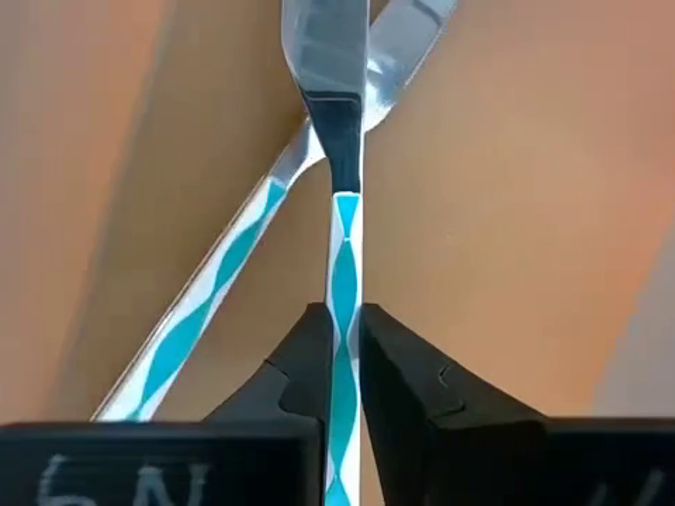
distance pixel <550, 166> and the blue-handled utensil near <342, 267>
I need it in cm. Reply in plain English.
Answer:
About 9.0cm apart.
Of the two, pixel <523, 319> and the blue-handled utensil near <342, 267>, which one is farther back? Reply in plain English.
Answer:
It's pixel <523, 319>.
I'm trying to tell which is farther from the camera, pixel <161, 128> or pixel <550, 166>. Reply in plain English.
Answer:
That's pixel <550, 166>.
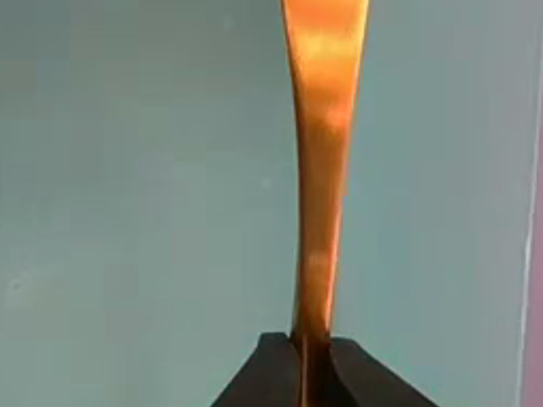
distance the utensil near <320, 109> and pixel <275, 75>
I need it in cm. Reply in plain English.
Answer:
About 8.4cm apart.
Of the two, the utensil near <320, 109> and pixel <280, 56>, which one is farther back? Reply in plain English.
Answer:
It's pixel <280, 56>.
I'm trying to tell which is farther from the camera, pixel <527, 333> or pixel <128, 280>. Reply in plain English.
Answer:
That's pixel <527, 333>.
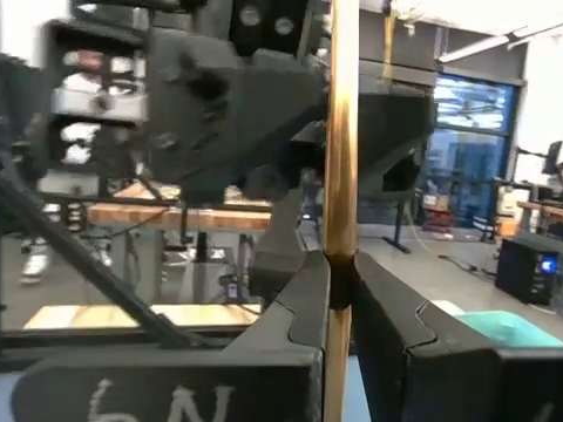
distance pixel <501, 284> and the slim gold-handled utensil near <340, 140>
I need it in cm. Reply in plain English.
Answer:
About 392.2cm apart.
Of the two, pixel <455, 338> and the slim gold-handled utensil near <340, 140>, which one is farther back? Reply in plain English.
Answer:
It's the slim gold-handled utensil near <340, 140>.
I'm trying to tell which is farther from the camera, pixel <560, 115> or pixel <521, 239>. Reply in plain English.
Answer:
That's pixel <560, 115>.
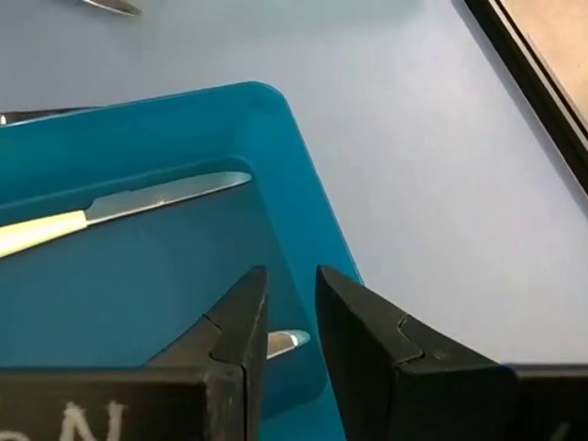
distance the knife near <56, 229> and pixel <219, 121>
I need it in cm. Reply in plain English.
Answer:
About 11.6cm apart.
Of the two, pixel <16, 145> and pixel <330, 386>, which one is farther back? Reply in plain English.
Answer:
It's pixel <330, 386>.
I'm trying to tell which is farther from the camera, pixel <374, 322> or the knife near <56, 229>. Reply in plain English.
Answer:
That's the knife near <56, 229>.
